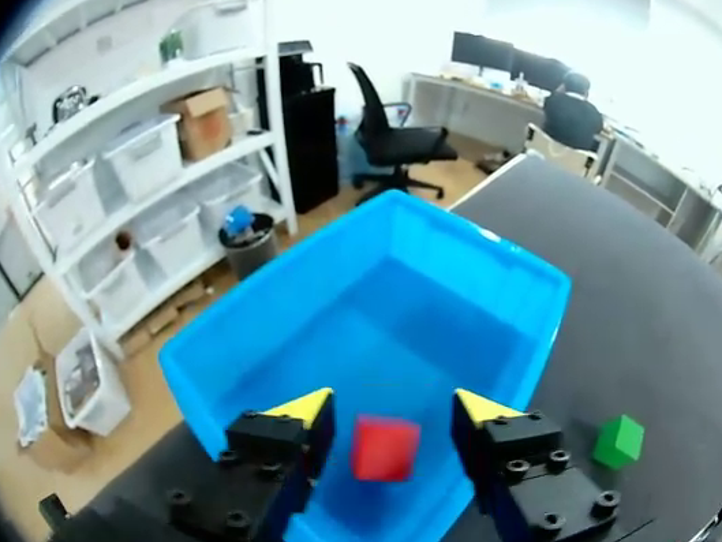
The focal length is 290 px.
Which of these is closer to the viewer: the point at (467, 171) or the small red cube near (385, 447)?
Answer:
the small red cube near (385, 447)
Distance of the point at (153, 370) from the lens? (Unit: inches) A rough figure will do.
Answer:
38 inches
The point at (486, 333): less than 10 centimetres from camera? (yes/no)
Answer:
no
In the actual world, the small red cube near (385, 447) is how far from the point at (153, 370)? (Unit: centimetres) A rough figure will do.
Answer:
129 centimetres
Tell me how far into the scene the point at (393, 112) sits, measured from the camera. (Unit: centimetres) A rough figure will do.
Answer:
174 centimetres
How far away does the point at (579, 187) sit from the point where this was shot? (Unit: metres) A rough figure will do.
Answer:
0.45 metres
